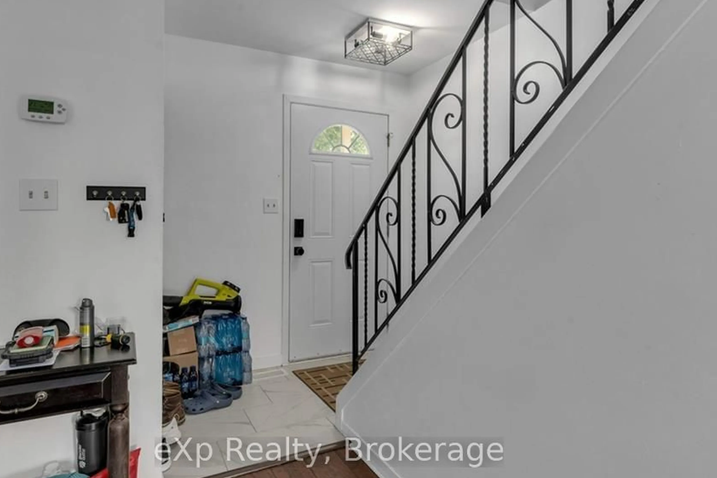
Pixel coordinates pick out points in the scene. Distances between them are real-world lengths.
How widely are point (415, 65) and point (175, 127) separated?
195 centimetres

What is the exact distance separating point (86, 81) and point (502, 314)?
5.59 ft

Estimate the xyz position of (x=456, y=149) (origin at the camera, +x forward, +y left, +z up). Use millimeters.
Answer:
(3202, -729, 681)

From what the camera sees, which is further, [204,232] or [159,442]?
[204,232]

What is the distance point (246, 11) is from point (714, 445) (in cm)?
274

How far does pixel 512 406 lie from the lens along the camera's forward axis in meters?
1.36

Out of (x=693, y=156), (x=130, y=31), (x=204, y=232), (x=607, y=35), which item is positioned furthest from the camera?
(x=204, y=232)

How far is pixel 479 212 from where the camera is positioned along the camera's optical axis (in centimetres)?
313

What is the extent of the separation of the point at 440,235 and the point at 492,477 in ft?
6.60

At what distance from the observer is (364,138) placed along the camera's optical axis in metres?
3.50

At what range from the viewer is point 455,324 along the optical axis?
1.55 metres

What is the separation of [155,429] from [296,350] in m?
1.64

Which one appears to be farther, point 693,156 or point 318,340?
point 318,340

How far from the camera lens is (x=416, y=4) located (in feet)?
8.01

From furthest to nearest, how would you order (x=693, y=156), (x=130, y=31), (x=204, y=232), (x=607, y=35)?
(x=204, y=232) > (x=130, y=31) > (x=607, y=35) > (x=693, y=156)

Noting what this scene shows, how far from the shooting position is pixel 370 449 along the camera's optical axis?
2.03 metres

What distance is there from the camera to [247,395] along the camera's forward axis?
276 cm

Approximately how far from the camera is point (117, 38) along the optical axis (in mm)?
1541

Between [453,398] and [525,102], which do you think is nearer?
[525,102]

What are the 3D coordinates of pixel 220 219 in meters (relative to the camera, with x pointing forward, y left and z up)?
(2.97, 1.00, 0.14)

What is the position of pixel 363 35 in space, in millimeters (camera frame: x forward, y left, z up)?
(2719, -25, 1344)

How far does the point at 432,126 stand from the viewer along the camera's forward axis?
3.05 m

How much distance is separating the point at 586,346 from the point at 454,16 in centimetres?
222
